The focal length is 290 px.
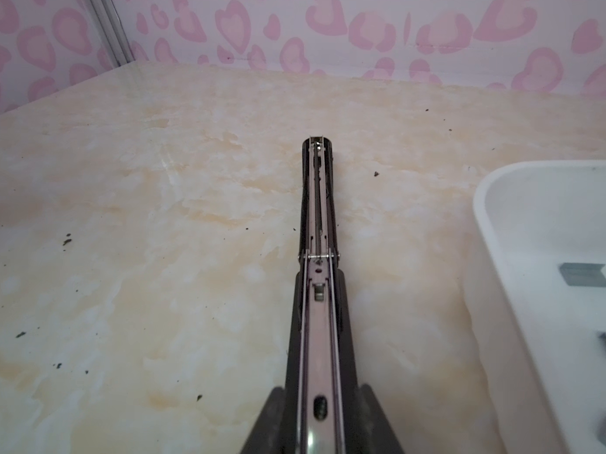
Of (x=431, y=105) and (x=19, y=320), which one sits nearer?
(x=19, y=320)

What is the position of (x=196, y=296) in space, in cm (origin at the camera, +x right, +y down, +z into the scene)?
(-6.9, 4.4, 19.6)

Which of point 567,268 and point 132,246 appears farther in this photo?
point 132,246

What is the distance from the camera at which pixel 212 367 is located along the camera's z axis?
16.1cm

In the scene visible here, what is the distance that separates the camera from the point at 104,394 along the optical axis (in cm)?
15.7

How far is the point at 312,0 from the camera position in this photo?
46.9 centimetres

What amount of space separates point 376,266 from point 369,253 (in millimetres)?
12

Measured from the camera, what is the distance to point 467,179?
260 mm

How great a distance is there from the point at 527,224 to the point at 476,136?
17.3cm

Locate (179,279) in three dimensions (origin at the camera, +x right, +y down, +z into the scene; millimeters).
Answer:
(-85, 34, 208)

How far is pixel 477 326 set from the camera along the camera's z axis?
147 mm

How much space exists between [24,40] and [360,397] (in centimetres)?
75.9

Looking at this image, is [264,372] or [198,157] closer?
[264,372]

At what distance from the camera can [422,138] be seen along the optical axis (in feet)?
1.048

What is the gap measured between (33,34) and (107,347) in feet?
2.111

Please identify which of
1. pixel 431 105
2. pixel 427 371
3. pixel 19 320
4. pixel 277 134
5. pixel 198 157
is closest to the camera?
pixel 427 371

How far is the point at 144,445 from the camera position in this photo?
0.138 m

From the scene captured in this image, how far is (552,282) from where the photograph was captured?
6.82 inches

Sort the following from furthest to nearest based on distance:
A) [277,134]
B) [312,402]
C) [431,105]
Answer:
1. [431,105]
2. [277,134]
3. [312,402]

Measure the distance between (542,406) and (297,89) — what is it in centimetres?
45.1

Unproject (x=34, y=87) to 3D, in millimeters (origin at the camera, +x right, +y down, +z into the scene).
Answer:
(-484, -236, 566)

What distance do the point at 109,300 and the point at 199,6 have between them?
0.549 m

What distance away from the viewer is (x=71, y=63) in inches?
24.00
